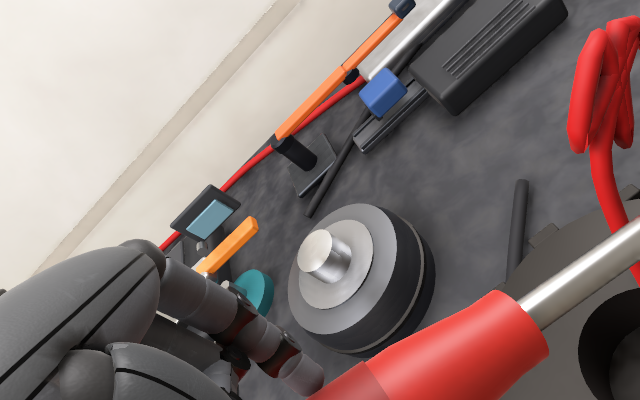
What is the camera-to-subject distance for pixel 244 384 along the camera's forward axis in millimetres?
715

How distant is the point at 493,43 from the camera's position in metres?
0.624

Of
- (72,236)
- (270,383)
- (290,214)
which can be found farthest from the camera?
(72,236)

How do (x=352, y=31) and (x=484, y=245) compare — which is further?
(x=352, y=31)

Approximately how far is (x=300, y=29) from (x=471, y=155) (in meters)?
0.910

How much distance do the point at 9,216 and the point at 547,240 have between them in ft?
5.252

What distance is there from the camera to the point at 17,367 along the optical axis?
64mm

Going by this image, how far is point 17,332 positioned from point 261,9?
4.515 ft

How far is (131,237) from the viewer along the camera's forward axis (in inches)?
65.51

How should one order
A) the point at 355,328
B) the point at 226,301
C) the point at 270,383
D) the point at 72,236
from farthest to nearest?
the point at 72,236 > the point at 270,383 > the point at 355,328 > the point at 226,301

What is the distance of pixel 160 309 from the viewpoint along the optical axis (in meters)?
0.124

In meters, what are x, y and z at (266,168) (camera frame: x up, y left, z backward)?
(0.067, 0.113, -0.994)

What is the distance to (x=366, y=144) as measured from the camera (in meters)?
0.762

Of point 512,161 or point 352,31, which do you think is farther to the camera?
point 352,31

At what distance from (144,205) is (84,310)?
1.618 meters

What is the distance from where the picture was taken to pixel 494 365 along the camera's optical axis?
14.0cm

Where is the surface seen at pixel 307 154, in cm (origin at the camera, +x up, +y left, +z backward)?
(8.0, 2.2, -82.9)

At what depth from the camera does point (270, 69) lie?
143.3cm

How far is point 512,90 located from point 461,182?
147 mm

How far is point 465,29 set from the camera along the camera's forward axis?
2.266ft

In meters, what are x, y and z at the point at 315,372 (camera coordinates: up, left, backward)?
(-0.056, 0.001, -0.153)

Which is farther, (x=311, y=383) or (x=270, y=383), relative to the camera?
(x=270, y=383)

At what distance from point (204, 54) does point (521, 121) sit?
3.304 feet
